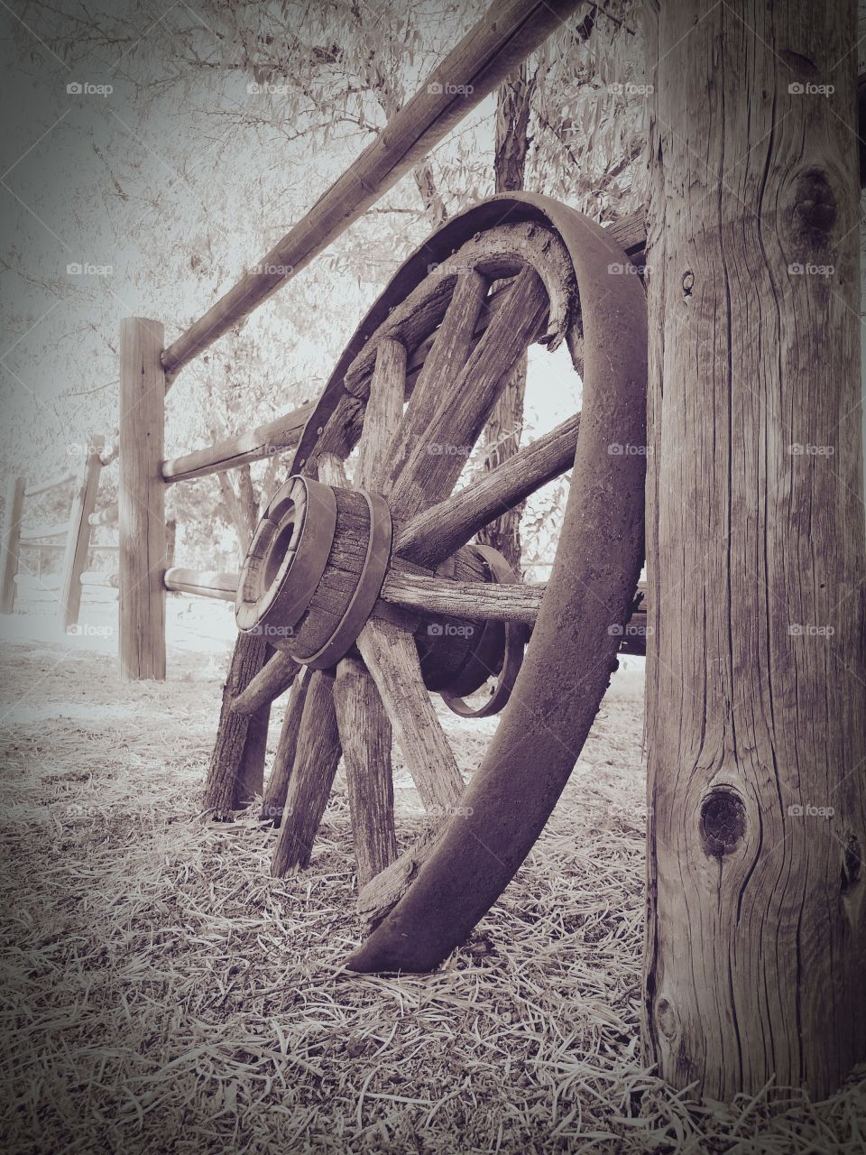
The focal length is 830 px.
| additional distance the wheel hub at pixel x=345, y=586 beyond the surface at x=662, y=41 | 22.4 centimeters |
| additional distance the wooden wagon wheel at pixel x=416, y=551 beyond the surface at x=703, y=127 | 26.5 centimeters |
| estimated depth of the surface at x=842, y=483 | 58.7 centimeters |
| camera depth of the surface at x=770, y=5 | 58.9 centimeters |
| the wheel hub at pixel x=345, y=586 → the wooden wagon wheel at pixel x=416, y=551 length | 8.6 centimeters |
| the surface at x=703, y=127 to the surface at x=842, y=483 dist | 28.3 centimeters |
